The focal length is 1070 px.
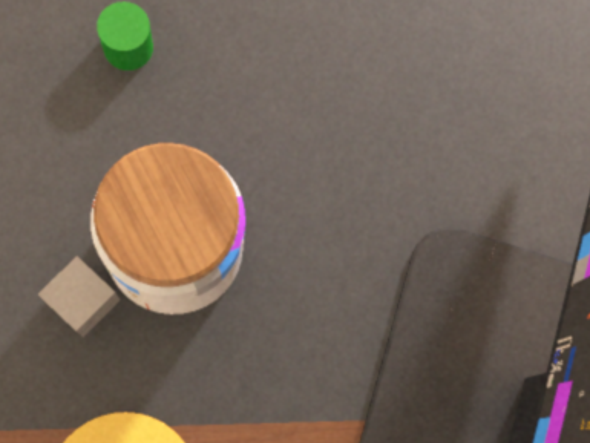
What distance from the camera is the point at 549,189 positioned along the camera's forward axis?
0.721 meters

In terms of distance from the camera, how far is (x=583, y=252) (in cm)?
59.9

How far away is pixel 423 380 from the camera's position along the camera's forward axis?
678 mm

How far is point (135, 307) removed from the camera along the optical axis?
0.686 metres

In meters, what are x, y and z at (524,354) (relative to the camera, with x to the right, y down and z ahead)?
(0.148, 0.086, 0.685)

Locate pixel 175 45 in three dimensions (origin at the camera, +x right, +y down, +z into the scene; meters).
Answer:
(-0.080, -0.118, 0.725)

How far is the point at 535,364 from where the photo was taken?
0.685 meters

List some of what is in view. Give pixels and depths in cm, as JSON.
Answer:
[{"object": "cylinder", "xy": [126, 36], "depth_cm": 68.6}, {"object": "block", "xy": [80, 296], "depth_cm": 65.3}]

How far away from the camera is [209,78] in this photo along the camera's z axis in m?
0.722

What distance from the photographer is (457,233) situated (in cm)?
70.0

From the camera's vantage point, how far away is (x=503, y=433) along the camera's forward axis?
2.211 ft
